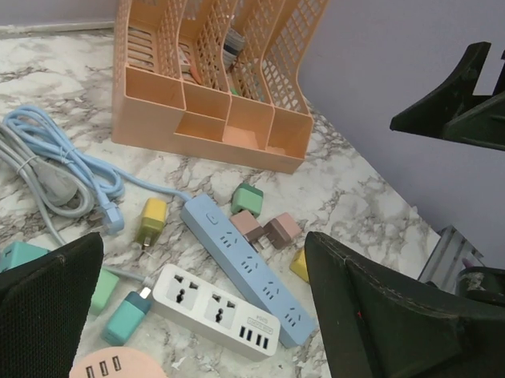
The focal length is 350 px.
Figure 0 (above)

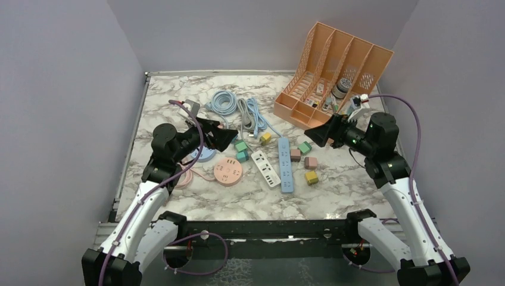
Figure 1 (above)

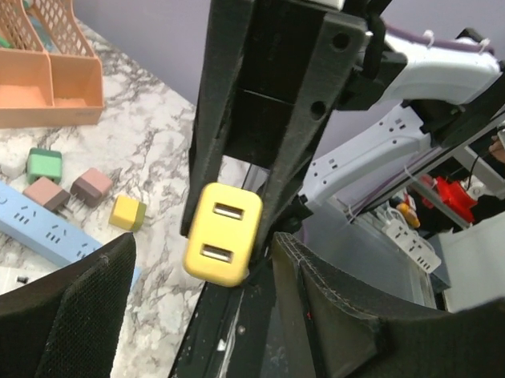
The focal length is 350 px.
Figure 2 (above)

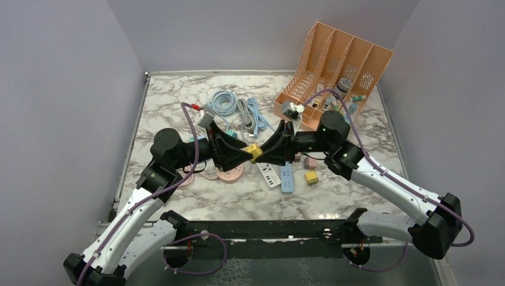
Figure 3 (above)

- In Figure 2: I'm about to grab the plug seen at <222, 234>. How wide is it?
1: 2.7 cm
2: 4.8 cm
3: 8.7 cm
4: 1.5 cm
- 1
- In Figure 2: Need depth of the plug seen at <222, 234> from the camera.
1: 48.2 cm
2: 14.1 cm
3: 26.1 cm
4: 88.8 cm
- 2
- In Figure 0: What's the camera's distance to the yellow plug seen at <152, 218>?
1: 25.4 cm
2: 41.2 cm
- 2
